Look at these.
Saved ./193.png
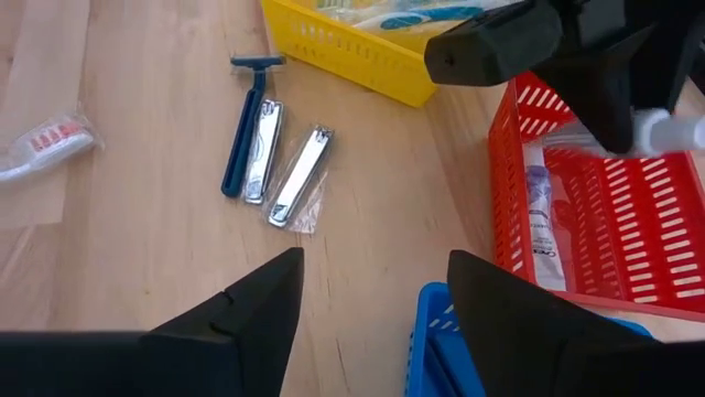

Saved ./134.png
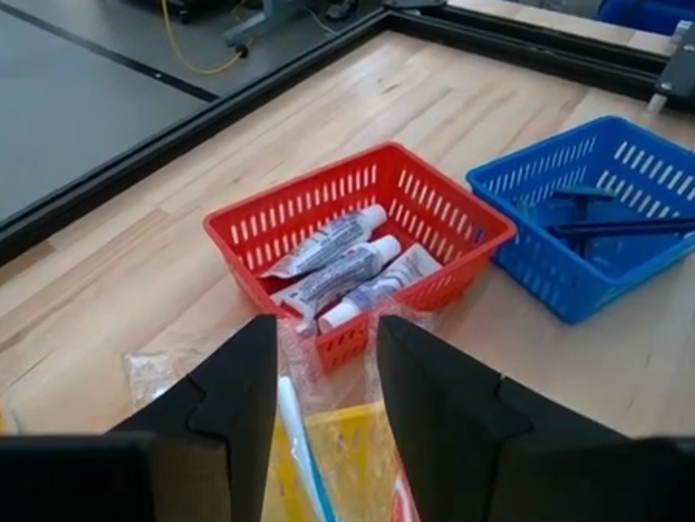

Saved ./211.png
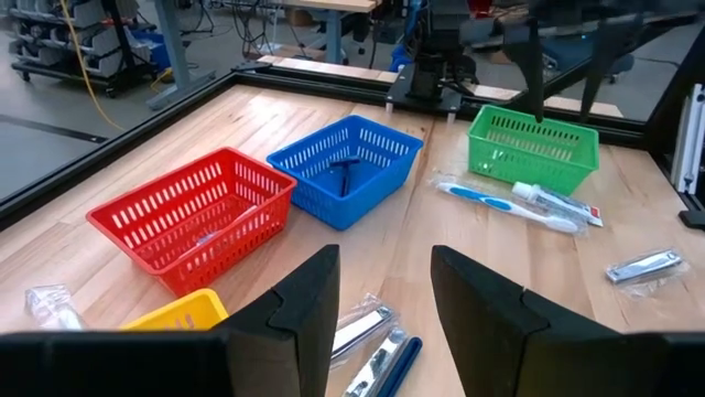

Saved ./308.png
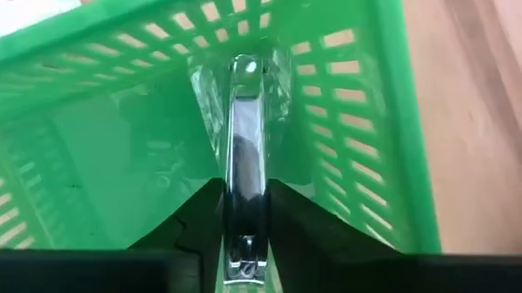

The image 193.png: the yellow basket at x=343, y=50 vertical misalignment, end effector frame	66 mm up
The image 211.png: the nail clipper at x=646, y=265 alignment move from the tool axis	273 mm to the right, then 120 mm down
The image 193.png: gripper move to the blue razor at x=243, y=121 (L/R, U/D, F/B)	86 mm to the left, then 19 mm up, then 161 mm forward
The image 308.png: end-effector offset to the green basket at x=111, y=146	55 mm to the left, then 9 mm up, then 19 mm forward
